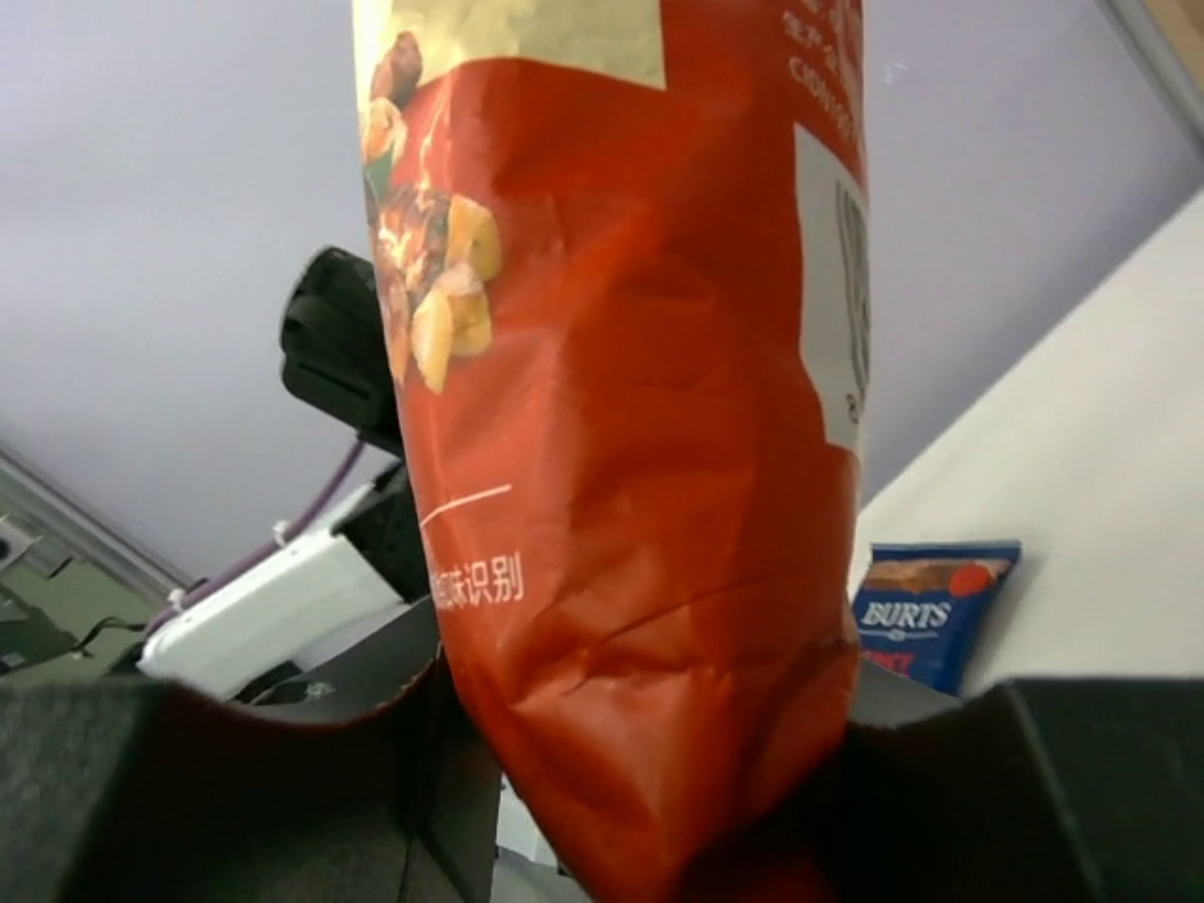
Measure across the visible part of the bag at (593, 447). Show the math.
Physical size ≈ 5.0 cm
Endpoints: (406, 453), (855, 441)
Size in pixels = sqrt((855 - 406)^2 + (453 - 441)^2) = 449 px
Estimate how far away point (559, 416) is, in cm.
7.1
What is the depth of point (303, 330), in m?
0.32
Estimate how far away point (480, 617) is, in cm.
7.5
